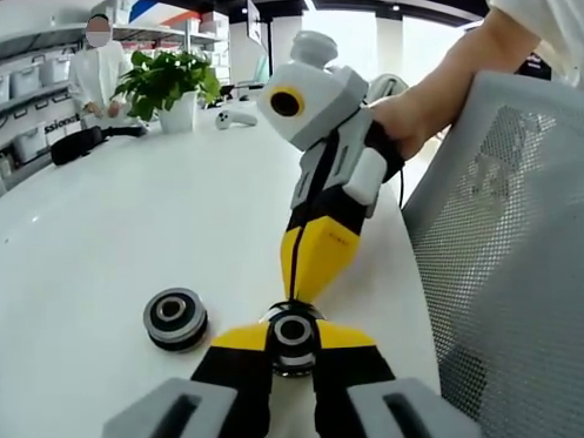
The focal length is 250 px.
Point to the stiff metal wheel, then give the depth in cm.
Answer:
[292, 334], 12.4 cm

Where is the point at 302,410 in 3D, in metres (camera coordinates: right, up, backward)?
(0.004, -0.099, -0.100)

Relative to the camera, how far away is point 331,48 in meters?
0.150

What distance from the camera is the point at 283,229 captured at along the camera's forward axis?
23.8 centimetres

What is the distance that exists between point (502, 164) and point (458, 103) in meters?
0.089

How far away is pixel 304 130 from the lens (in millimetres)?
185

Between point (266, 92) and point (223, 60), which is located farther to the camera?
point (223, 60)

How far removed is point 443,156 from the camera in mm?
229

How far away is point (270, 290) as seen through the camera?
0.571 ft

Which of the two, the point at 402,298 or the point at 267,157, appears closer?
the point at 402,298

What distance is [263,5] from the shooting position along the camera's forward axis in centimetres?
392.1

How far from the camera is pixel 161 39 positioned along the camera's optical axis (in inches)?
97.72

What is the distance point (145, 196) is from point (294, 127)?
0.831 feet

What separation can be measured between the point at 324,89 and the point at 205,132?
601 millimetres

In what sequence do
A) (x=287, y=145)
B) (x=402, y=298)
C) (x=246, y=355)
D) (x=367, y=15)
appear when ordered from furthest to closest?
(x=367, y=15) → (x=287, y=145) → (x=402, y=298) → (x=246, y=355)

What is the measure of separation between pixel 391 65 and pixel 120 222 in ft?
19.409

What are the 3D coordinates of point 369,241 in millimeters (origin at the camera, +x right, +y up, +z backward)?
(71, -21, -219)

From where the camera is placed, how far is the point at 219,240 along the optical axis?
22.5 centimetres
